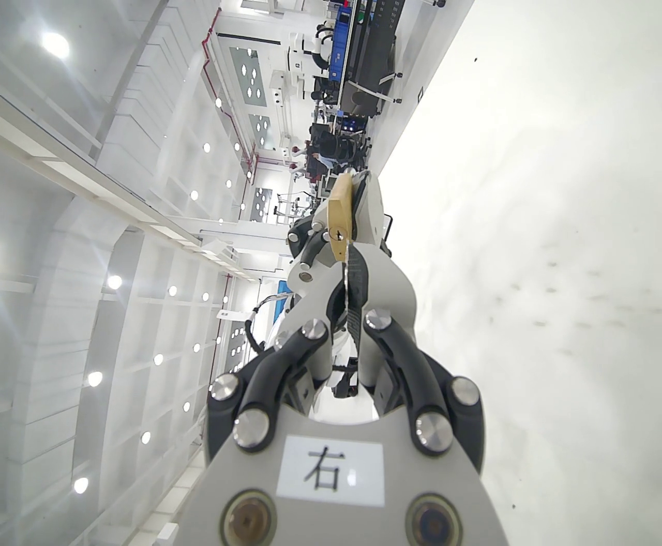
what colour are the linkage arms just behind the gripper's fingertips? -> black
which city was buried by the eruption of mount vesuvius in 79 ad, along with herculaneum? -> pompeii
Depth-wise, the spot at (339, 217) or the spot at (259, 395): which comes first? -> The spot at (259, 395) is nearer the lens.
How far away from the viewer does the spot at (386, 29) sit? -> Its depth is about 2147 mm.
Can you tell if the spot at (469, 304) is more than 200 mm away from the camera? Answer yes or no. -> yes
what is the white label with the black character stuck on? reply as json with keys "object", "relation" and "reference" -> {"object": "white label", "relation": "on", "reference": "gripper body"}
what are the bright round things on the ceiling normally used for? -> they're lights, used to light up the room.
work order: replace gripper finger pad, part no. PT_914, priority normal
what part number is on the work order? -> PT_914
